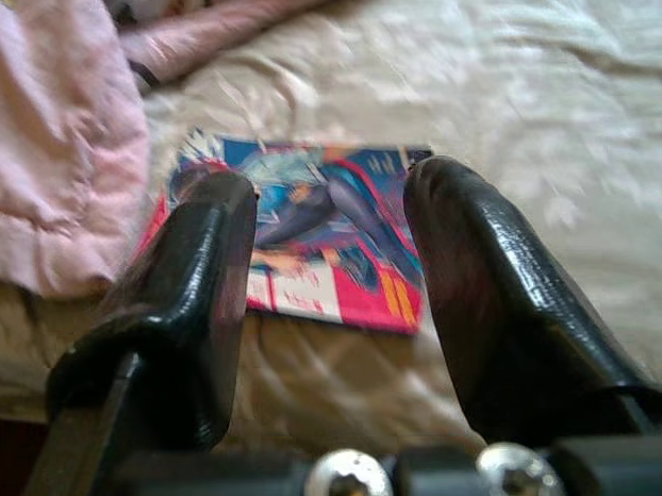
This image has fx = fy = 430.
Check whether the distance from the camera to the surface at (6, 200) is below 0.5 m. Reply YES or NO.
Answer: YES.
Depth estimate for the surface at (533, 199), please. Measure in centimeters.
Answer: 33.5 cm.
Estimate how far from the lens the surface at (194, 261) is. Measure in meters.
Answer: 0.062 m.
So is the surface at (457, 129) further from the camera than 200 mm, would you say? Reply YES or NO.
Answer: YES.
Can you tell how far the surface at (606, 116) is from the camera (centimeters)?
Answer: 38.2 cm.
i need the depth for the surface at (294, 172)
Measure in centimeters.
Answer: 34.7 cm.
